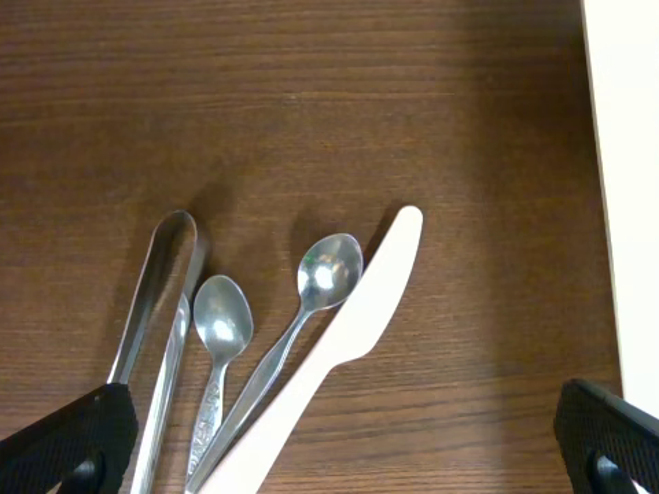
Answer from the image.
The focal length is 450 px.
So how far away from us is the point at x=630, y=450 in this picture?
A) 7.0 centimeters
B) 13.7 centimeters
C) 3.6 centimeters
A
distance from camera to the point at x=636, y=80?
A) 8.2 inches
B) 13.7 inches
A
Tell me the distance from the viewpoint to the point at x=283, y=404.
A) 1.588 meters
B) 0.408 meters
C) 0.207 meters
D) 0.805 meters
C
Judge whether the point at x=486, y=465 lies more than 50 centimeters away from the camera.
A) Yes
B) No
B
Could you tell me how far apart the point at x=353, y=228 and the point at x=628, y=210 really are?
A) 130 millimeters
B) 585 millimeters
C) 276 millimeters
A
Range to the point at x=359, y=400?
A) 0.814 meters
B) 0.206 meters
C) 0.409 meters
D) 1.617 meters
B
